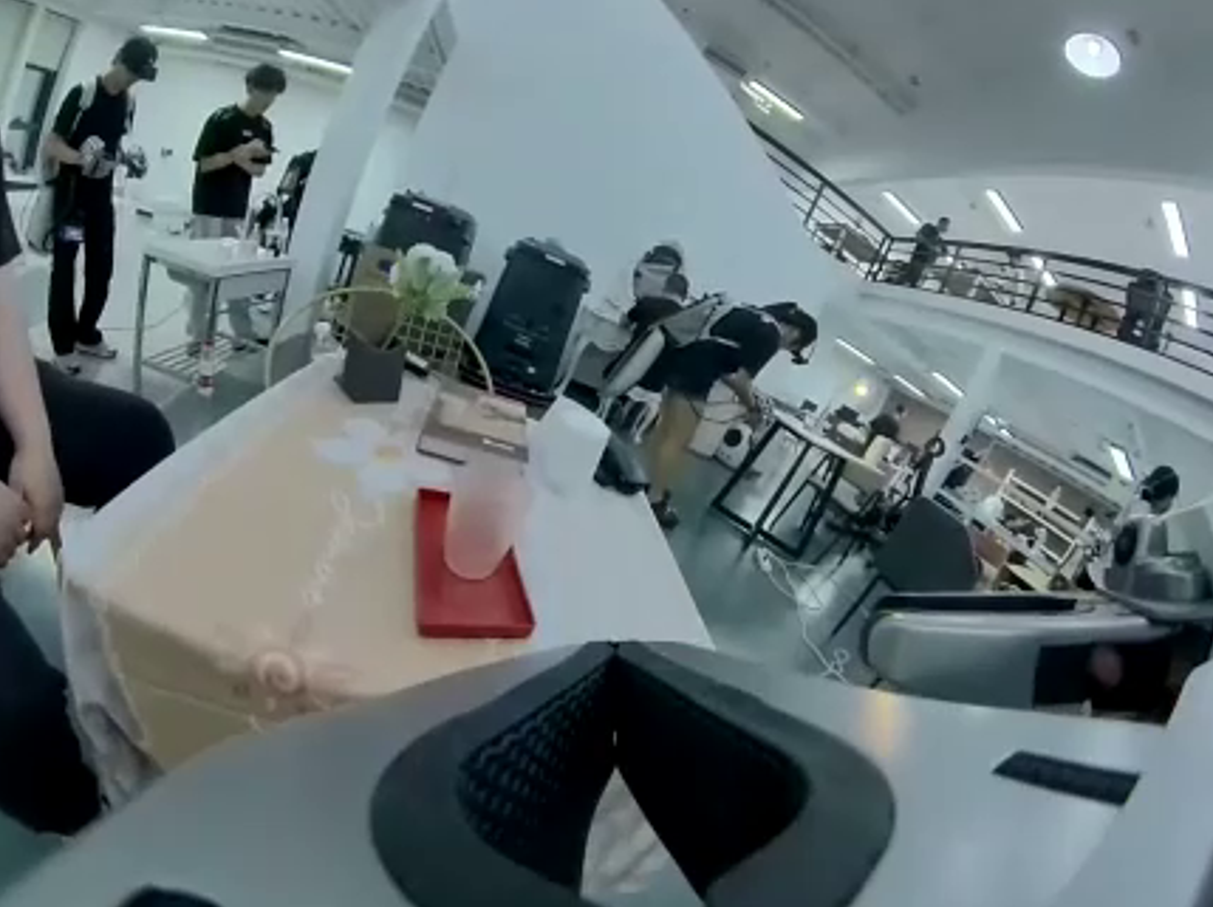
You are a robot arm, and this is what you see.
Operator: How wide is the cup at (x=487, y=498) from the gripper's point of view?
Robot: 0.069 m
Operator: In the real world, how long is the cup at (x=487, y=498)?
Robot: 0.117 m
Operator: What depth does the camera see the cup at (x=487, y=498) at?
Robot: 0.386 m
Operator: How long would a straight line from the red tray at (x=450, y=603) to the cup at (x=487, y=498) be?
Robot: 0.102 m
